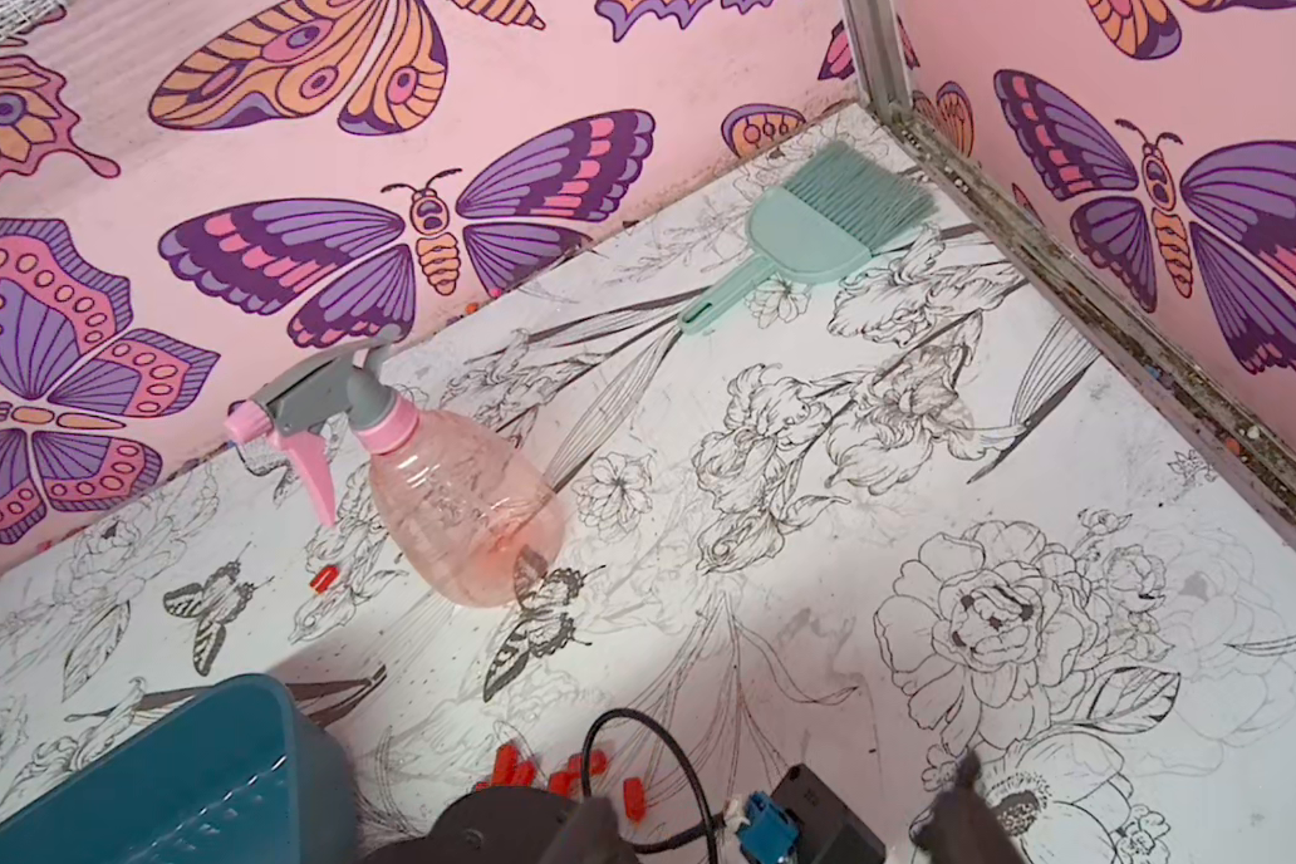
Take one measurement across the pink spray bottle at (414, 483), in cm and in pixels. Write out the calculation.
Actual span: about 18.0 cm
Edge pixels: (278, 377), (539, 580)
Span in pixels = sqrt((539 - 278)^2 + (580 - 377)^2) = 331 px
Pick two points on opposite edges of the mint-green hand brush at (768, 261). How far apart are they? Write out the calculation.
Actual span: about 18.8 cm
Edge pixels: (681, 325), (890, 172)
Span in pixels = sqrt((890 - 681)^2 + (325 - 172)^2) = 259 px
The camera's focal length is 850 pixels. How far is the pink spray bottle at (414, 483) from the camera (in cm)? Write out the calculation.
Depth = focal length * actual span / span in pixels = 850 * 18.0 / 331 = 46.2 cm
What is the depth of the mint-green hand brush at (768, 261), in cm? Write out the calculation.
Depth = focal length * actual span / span in pixels = 850 * 18.8 / 259 = 61.7 cm
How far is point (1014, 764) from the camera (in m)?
0.371
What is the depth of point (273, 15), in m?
0.573
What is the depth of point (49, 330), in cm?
63.3
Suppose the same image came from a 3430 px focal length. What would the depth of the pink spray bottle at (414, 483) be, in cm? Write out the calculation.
Depth = focal length * actual span / span in pixels = 3430 * 18.0 / 331 = 186.5 cm
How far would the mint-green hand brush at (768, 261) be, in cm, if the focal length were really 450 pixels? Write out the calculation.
Depth = focal length * actual span / span in pixels = 450 * 18.8 / 259 = 32.7 cm
